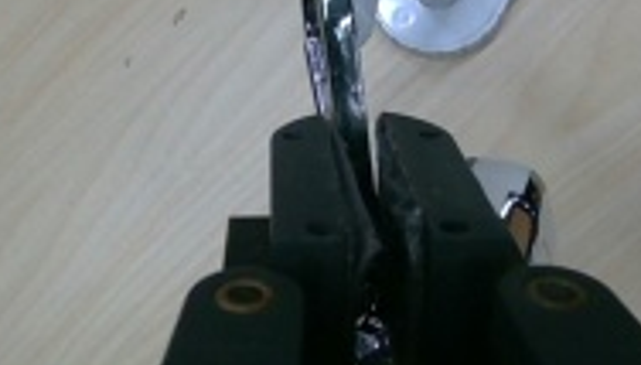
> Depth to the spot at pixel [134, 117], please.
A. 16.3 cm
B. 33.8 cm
B.
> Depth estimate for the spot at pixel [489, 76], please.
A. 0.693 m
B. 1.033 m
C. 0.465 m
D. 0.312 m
D.
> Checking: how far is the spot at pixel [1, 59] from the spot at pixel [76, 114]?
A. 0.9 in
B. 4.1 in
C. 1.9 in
C.
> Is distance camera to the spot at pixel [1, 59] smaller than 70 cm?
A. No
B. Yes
B.
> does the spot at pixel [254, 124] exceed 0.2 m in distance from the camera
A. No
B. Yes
B.
